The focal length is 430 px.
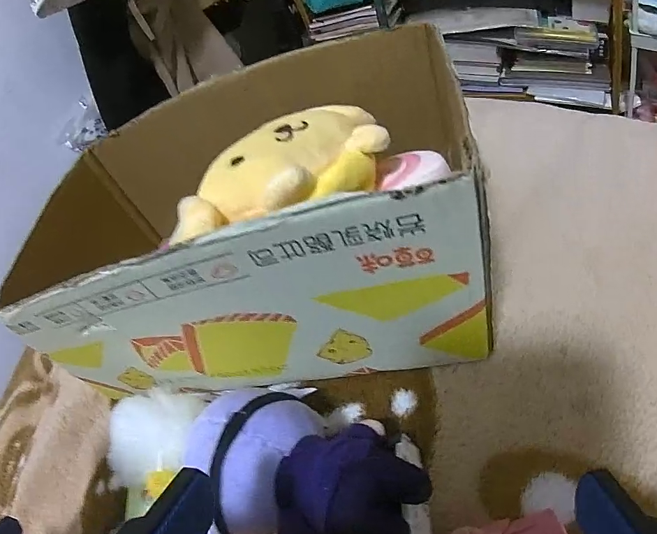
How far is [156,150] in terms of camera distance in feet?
0.91

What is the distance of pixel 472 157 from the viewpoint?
118mm

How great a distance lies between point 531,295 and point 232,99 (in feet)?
0.68

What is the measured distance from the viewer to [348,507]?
12.6 centimetres

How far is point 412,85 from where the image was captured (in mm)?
232

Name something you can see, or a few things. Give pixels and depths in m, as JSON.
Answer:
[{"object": "yellow plush", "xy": [286, 170], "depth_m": 0.150}]

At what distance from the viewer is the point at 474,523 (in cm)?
15.1

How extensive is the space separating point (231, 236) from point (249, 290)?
3.0 centimetres

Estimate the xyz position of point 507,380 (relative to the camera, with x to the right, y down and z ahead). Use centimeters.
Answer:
(8.4, 5.2, 18.5)

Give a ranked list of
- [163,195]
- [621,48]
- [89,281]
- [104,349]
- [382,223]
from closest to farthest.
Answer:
[382,223], [89,281], [104,349], [163,195], [621,48]

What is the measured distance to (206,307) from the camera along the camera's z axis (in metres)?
0.17

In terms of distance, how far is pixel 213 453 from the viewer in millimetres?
149

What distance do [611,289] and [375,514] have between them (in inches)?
6.62

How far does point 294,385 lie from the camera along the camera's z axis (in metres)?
0.22

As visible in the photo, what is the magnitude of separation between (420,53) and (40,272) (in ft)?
0.83

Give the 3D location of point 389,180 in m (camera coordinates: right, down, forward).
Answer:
(0.027, -0.039, 0.192)

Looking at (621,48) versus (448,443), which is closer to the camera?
(448,443)

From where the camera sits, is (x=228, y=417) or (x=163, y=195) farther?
(x=163, y=195)
